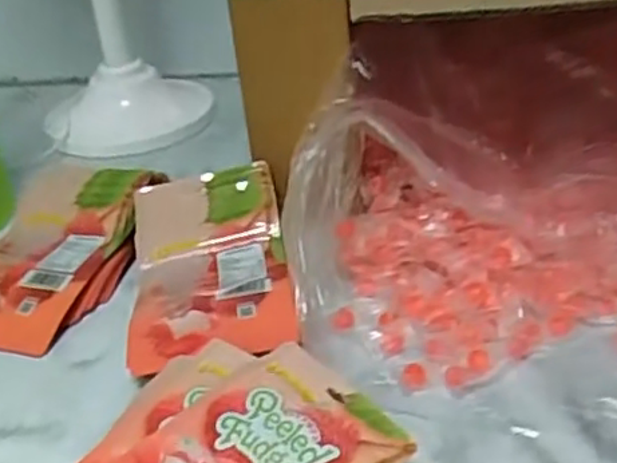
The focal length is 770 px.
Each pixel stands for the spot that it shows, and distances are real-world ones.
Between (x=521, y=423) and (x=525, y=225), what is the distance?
0.207 metres

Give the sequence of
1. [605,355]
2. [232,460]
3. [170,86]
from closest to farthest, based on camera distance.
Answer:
[232,460]
[605,355]
[170,86]

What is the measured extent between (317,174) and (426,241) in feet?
0.468

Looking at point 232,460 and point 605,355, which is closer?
point 232,460

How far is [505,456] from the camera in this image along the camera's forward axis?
1.990 feet

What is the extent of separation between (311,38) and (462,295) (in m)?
0.334

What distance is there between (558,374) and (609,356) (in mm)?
51

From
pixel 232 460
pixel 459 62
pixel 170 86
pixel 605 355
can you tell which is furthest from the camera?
pixel 170 86

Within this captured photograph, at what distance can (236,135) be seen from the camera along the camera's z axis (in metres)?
1.246

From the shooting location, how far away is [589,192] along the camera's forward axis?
763 mm

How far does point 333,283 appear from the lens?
0.804 meters

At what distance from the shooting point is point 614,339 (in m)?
0.696

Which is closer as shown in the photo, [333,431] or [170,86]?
[333,431]

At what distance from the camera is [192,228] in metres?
0.831

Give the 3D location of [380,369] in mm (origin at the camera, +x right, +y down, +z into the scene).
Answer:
(65, 124, 693)

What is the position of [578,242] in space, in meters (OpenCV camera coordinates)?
(0.264, 0.011, 0.753)

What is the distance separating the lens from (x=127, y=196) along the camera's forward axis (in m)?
0.866

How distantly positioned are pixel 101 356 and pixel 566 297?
44.3cm

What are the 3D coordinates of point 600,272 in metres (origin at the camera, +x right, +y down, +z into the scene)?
(0.282, 0.039, 0.745)

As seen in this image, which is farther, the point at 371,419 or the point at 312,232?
the point at 312,232

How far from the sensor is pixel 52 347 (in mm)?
769

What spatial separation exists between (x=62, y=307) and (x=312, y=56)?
393mm

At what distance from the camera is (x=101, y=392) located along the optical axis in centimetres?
69.6
